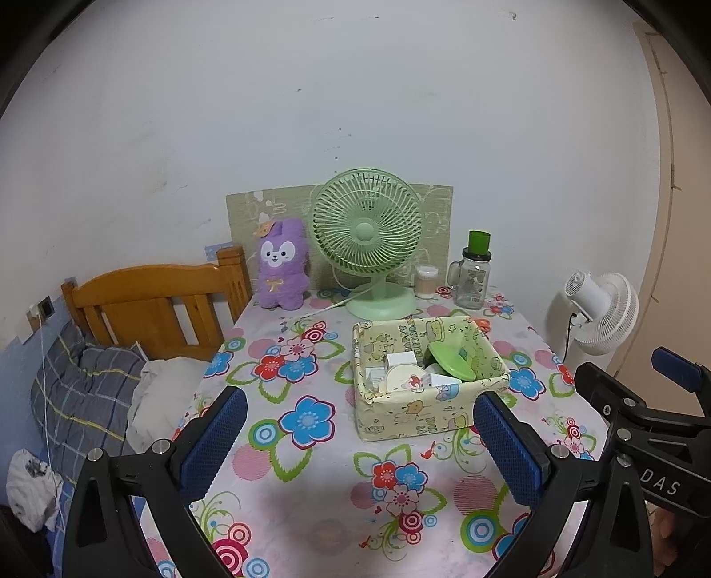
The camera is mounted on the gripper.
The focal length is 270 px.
Compute the real length of the purple plush rabbit at pixel (282,282). (Unit: centimetres) No need to be exact.

Somewhere around 22 cm.

What's the distance to the green oval lid at pixel (448,358) from the camera position? (Unit: centimetres) No need to be exact.

About 39 cm.

When you look at this picture and think about how far things are from the camera, which would you say is nearer, the purple plush rabbit at pixel (282,282) or the yellow cartoon-print box at pixel (398,414)?

The yellow cartoon-print box is closer to the camera.

